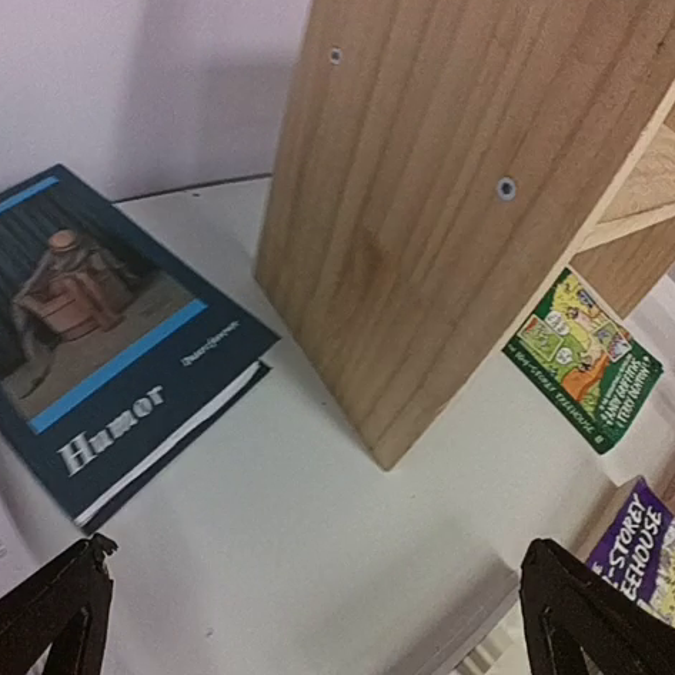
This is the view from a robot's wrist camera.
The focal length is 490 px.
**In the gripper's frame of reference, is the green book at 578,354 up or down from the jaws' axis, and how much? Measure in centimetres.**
11.1 cm down.

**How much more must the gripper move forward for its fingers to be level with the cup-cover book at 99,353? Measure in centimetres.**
18.5 cm.

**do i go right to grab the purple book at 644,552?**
Yes.

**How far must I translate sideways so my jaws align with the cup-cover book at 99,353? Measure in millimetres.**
137 mm left.

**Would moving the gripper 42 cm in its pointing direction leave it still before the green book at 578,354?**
No.

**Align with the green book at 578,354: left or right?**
Right.

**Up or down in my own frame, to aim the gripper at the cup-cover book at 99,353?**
Down.

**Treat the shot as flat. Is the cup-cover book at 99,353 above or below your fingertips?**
Above.

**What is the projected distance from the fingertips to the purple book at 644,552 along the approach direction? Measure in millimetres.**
126 mm.

